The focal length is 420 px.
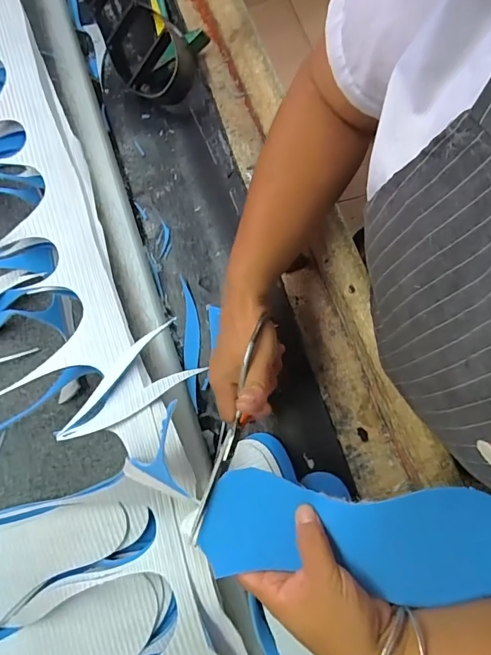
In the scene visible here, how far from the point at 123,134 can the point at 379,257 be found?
1.400 feet

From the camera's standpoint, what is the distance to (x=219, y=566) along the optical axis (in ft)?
1.086

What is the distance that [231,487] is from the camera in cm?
35.3

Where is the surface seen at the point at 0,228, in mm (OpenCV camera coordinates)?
(-294, -119, 519)

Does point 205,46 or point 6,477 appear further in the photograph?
point 205,46

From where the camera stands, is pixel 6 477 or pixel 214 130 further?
pixel 214 130

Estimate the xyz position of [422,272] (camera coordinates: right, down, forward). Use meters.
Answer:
(0.102, -0.032, 0.239)

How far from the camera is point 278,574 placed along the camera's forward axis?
0.327 meters

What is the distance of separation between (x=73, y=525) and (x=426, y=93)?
1.525ft

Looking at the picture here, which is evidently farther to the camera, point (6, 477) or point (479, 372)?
point (6, 477)

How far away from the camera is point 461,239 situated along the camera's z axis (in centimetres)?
21.7

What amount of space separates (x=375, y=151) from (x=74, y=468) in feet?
1.397

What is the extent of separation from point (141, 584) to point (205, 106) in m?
0.548

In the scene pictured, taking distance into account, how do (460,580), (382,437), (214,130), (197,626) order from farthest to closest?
1. (214,130)
2. (382,437)
3. (197,626)
4. (460,580)

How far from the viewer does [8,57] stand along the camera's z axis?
1.665 feet

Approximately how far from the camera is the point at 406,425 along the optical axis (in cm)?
41.5

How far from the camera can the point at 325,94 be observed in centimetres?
34.8

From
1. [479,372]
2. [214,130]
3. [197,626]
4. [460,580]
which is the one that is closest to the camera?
[479,372]

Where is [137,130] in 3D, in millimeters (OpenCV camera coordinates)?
(-140, -257, 551)

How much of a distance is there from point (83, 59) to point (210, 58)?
0.174 meters

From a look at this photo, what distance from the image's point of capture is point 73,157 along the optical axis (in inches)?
19.93

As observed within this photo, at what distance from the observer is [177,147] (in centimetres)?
54.8

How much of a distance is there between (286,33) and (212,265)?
1.665 meters
